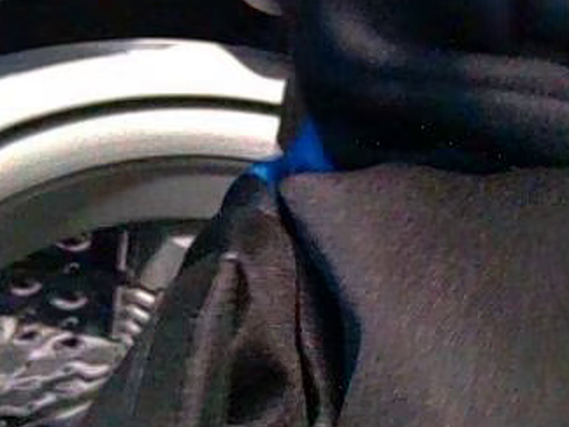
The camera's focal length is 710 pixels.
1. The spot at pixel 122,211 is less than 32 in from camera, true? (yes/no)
Yes.
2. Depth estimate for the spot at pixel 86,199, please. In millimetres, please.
It's roughly 377 mm from the lens.
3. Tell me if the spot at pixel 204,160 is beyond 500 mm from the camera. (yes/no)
No.
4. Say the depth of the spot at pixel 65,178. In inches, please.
It's 14.1 in away.
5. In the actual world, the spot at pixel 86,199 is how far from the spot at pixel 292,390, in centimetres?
31.6 cm or so.
